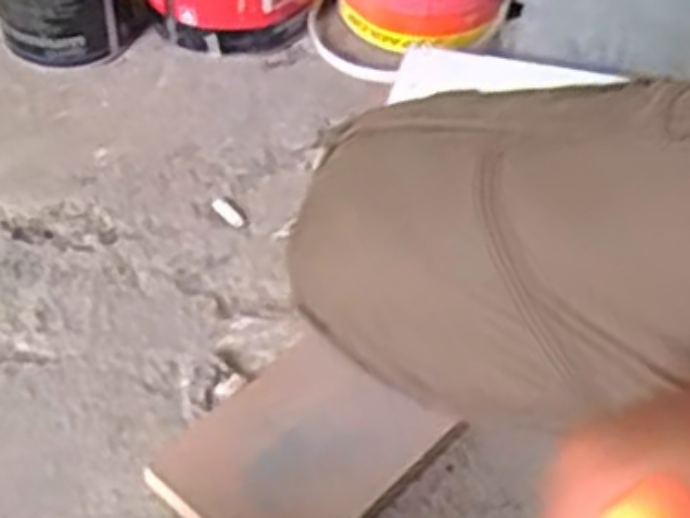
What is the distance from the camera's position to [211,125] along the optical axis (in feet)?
2.984

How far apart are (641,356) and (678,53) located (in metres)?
0.541

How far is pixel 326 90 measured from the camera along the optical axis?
3.072ft

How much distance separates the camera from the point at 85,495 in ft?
2.214

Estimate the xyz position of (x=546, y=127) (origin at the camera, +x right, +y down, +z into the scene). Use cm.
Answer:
(8.5, -5.5, 47.8)

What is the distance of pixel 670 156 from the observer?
0.451 m

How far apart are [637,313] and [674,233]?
34 mm

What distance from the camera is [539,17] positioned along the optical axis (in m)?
0.941

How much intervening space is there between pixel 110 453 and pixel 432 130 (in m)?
0.315

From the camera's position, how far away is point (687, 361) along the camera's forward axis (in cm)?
43.4

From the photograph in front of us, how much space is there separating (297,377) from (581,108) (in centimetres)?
29.6

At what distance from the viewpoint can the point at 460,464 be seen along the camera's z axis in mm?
694

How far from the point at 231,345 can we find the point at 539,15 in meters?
0.396

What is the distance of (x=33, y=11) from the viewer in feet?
2.949

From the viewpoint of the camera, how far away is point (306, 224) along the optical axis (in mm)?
498

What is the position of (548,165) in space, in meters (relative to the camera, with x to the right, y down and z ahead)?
(0.083, -0.038, 0.463)

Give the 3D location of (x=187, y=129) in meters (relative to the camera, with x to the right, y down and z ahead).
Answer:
(-0.123, -0.103, 0.907)
